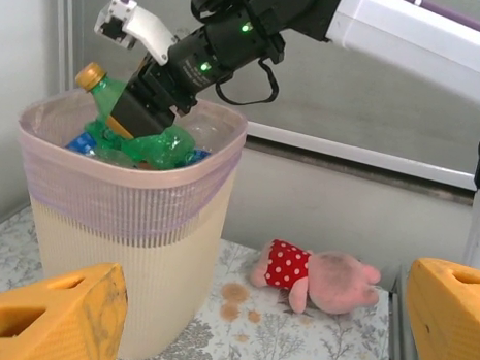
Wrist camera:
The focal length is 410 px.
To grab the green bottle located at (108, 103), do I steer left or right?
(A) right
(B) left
B
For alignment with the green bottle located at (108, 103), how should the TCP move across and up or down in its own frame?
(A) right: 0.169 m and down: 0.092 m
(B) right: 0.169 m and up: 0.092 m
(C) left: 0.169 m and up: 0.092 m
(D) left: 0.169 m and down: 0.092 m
D
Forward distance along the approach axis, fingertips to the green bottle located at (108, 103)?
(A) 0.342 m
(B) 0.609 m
A
